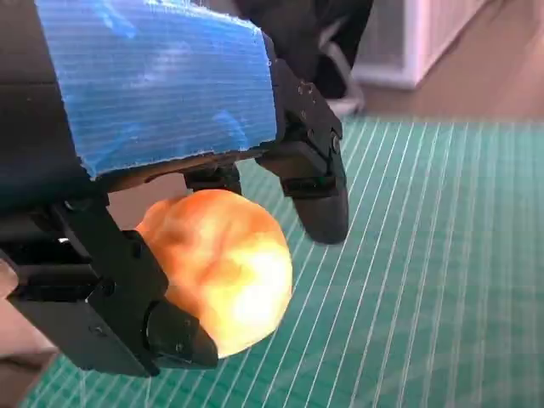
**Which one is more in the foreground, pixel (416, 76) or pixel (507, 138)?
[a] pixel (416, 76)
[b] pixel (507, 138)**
[b] pixel (507, 138)

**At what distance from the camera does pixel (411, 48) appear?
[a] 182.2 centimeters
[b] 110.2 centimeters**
[b] 110.2 centimeters

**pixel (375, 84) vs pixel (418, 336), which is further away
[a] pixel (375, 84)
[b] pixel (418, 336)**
[a] pixel (375, 84)

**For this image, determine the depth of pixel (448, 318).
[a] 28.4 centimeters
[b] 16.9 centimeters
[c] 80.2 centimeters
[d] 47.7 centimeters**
[b] 16.9 centimeters

